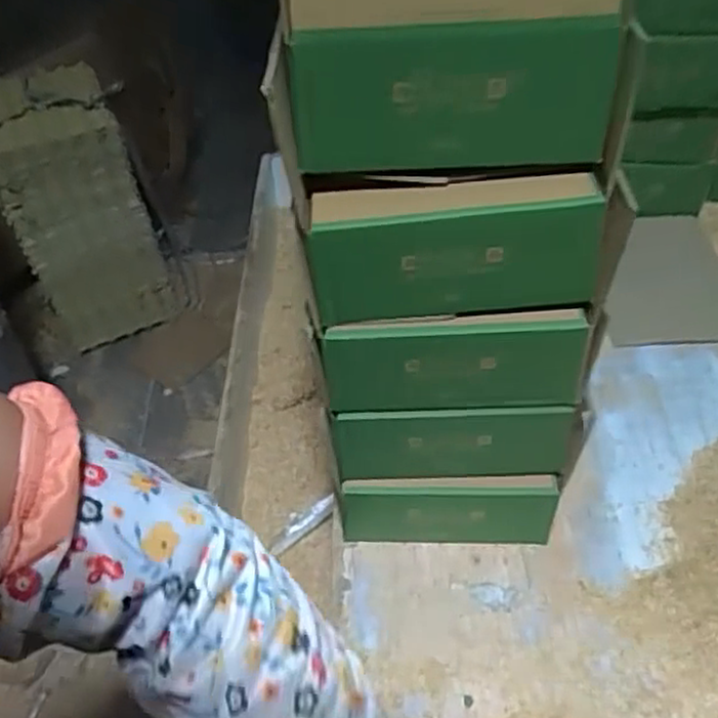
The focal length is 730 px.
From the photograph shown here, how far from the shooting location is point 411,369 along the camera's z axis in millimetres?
527

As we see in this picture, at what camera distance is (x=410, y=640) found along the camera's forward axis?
0.627m

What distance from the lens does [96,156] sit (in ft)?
4.794

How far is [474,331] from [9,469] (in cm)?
33.1

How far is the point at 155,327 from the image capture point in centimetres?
182.3

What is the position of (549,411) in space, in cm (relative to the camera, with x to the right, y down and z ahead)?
(14.5, 3.9, 56.2)

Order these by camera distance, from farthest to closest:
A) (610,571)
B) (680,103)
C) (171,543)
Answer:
1. (680,103)
2. (610,571)
3. (171,543)

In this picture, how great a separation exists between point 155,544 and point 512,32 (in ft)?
1.014

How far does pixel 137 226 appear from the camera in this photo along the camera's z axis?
5.086 feet

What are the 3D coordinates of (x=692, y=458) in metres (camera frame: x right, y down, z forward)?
(0.327, 0.097, 0.729)

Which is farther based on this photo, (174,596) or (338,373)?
(338,373)

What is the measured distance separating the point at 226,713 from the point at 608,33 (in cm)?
37.8

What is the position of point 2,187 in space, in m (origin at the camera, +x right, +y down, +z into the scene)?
(-0.726, -0.348, 1.451)

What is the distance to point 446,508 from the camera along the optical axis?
637 mm

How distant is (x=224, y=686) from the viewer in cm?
28.3

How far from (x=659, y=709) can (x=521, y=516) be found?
0.172 meters

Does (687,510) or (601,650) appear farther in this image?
(687,510)

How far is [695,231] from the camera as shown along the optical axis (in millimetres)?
951

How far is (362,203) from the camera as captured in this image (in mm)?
485

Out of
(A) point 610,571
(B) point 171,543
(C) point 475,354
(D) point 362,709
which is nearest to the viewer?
(B) point 171,543

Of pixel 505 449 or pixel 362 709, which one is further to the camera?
pixel 505 449

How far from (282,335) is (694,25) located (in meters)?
0.623

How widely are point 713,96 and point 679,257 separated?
19.5 centimetres
